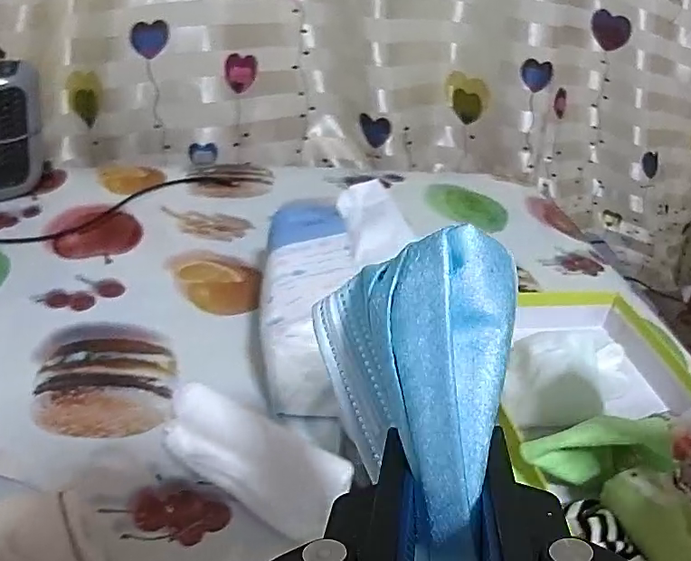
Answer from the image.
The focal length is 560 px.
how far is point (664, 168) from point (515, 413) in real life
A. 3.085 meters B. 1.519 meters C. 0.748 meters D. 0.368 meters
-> C
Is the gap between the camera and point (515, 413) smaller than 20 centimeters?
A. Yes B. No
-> B
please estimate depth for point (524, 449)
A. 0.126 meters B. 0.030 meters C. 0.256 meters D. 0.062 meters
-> C
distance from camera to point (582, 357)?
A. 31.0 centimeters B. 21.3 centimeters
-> A
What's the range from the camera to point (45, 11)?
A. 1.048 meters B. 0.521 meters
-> B
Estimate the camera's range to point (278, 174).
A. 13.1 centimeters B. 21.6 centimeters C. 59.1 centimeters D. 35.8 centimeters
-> C
